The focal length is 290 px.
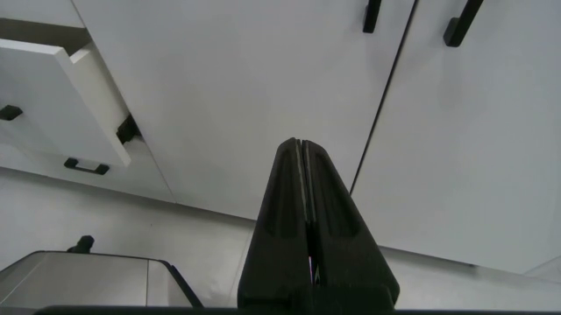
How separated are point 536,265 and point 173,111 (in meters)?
0.79

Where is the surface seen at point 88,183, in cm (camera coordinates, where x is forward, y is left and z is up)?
(71.4, 47.7, -6.0)

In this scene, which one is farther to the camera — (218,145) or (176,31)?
(218,145)

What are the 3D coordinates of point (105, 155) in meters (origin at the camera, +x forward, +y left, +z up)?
(0.529, 0.321, 0.007)

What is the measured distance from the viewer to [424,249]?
657mm

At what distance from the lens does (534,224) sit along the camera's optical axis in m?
0.52

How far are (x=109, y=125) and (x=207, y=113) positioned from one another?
0.18 metres

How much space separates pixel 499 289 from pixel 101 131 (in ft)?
3.05

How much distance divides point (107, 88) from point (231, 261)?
1.536 ft

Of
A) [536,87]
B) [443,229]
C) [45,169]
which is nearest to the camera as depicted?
[536,87]

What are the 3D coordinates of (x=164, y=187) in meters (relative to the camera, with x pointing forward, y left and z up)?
(0.657, 0.263, -0.066)

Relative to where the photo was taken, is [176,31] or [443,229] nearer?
[176,31]

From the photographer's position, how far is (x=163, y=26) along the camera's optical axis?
35.1cm

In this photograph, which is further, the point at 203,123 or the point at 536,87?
the point at 203,123

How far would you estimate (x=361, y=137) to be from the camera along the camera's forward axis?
1.424ft

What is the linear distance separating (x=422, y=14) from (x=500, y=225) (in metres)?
0.45

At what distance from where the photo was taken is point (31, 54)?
0.39 meters

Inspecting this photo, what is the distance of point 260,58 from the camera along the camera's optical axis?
1.188ft

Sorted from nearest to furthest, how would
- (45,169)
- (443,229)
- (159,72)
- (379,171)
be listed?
(159,72)
(379,171)
(443,229)
(45,169)

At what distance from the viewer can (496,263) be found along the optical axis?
0.64 metres

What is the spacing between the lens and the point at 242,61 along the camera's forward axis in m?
0.37

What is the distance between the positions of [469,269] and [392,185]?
42.5 cm

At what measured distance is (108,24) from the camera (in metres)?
0.36
